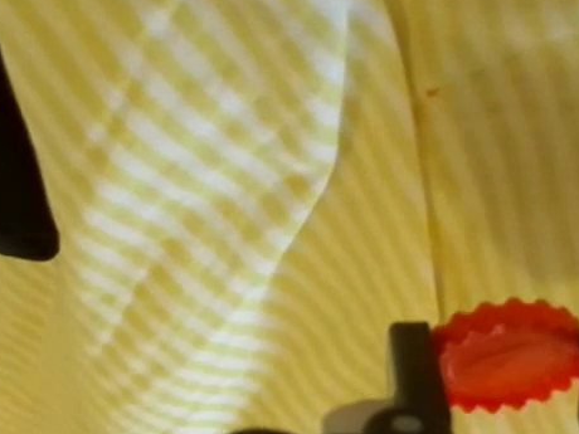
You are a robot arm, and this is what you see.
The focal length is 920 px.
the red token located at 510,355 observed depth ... 16.1 cm
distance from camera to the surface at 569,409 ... 23.9 cm
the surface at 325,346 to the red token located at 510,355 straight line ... 10.4 cm
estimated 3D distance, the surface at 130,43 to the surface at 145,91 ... 1.0 cm
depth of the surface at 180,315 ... 22.5 cm
